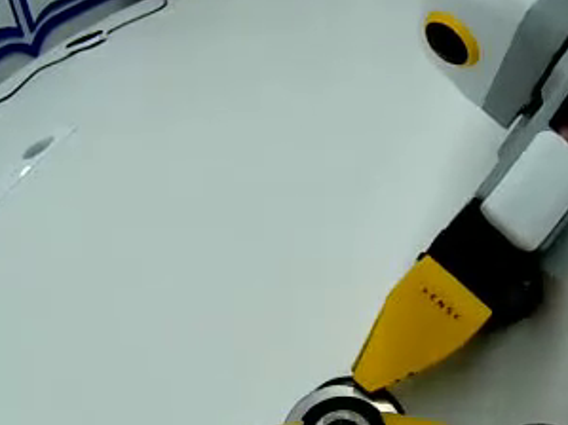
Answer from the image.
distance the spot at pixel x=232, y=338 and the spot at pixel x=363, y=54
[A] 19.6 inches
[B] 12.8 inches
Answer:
B
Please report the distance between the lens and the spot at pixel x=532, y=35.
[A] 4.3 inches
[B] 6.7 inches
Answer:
A
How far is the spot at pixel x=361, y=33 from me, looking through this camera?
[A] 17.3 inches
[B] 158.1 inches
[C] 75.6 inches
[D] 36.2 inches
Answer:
A
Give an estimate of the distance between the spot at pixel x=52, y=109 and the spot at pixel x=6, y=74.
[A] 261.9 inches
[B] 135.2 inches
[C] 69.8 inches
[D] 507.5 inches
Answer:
C
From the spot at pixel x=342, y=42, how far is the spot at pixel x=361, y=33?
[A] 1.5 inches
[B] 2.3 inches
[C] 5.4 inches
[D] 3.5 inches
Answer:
A
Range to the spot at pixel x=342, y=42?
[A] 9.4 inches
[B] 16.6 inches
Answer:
B
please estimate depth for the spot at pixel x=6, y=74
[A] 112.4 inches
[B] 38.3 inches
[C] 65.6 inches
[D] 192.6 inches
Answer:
C
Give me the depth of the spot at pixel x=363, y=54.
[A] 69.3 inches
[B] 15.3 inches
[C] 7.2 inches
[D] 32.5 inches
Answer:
B
